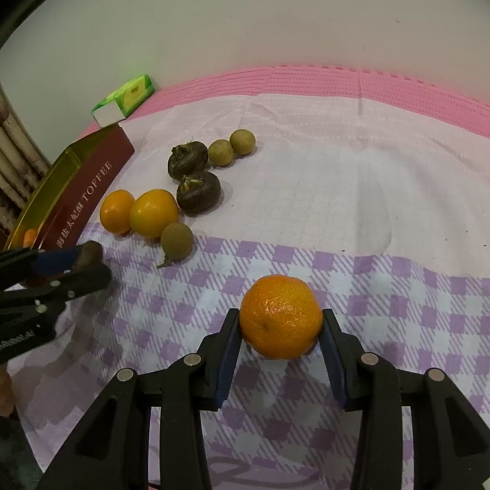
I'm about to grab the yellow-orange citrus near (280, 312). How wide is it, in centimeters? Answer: roughly 3.8 cm
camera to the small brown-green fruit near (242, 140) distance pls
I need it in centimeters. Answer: It's roughly 19.0 cm from the lens.
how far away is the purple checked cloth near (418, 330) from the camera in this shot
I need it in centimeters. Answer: 11.1 cm from the camera.
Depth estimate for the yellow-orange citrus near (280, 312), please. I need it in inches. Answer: I'd say 3.8 in.
